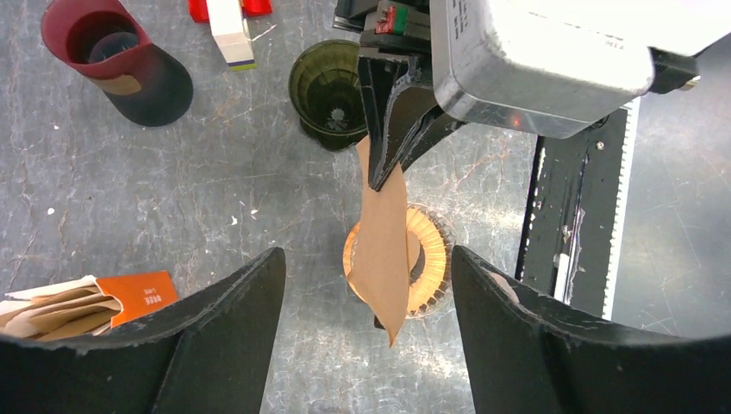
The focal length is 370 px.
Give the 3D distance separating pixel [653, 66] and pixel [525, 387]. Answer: 7.1 cm
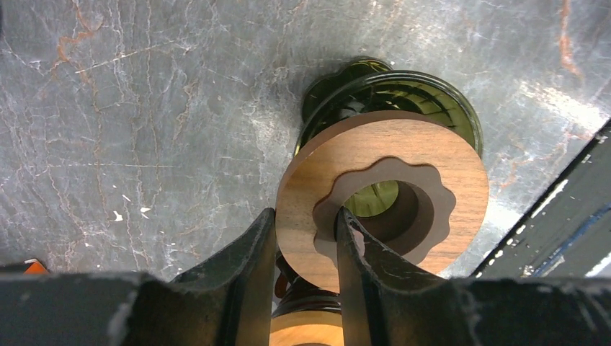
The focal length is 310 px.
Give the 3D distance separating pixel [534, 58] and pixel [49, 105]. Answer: 35.8 cm
